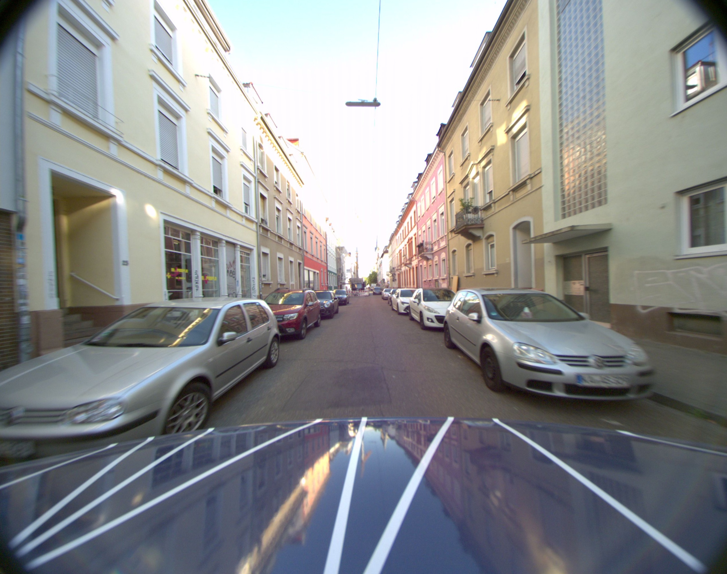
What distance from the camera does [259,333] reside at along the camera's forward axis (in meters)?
4.71

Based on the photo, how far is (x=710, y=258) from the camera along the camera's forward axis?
177 inches

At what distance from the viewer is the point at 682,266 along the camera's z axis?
15.8ft

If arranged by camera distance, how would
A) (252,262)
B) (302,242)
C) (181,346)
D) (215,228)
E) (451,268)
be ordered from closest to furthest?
(181,346)
(215,228)
(252,262)
(451,268)
(302,242)

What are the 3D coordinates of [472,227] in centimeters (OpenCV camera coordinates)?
(536, -311, 1272)

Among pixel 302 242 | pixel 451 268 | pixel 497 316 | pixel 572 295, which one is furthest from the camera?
pixel 302 242

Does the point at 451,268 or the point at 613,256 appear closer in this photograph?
the point at 613,256

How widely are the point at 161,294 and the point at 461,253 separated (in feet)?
49.3

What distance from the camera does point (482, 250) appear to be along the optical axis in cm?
1318

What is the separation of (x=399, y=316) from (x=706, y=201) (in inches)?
418

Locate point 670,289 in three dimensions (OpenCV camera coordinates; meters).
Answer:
(5.99, -0.02, 5.00)

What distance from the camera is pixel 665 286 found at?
509cm

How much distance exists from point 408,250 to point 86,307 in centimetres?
3360

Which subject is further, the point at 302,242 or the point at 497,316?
the point at 302,242

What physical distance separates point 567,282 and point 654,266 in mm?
2669

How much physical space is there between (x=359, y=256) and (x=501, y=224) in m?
51.4

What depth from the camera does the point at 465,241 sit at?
1541 centimetres

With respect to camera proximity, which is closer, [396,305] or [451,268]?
[396,305]

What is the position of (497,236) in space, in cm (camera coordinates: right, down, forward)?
(600, -242, 1159)

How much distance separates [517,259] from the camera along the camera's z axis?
10.3 m

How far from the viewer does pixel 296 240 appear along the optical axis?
71.2 feet

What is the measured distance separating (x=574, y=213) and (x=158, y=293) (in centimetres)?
1225

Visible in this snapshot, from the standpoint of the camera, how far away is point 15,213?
414 cm
